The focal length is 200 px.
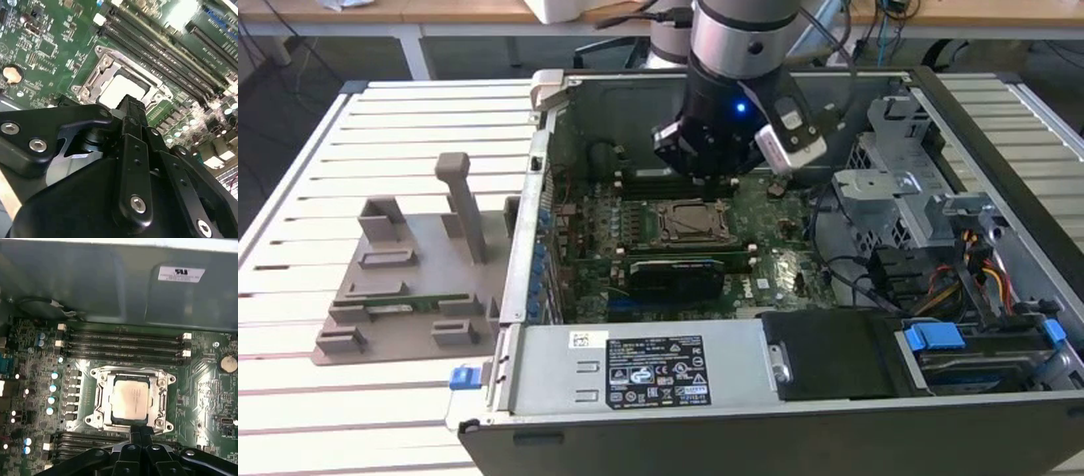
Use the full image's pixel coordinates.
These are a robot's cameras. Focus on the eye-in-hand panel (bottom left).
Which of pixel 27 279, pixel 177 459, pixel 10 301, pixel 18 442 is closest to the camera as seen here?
pixel 177 459

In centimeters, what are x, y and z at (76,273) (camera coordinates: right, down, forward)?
(-3.1, -6.2, 14.8)

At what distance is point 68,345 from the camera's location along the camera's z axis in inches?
9.69

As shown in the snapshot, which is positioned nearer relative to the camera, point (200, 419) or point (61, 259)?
point (61, 259)

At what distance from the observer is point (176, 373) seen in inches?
9.40

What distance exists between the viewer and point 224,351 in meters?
0.239

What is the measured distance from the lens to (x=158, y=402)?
8.96 inches

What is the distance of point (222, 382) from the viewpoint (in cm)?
23.3

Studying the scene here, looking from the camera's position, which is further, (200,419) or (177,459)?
(200,419)

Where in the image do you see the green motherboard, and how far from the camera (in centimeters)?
(203, 381), 23.4 centimeters

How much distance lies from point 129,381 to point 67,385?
0.250ft

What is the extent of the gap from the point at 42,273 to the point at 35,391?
148mm

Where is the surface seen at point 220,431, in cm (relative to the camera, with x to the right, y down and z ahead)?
(12.0, 8.8, 22.4)

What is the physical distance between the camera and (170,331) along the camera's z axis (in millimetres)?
245

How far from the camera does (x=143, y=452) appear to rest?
0.395ft

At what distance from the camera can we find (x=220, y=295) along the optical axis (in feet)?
0.527

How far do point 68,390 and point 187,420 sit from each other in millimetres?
147

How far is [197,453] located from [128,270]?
0.415ft

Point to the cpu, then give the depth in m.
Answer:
[128,399], 0.229 m
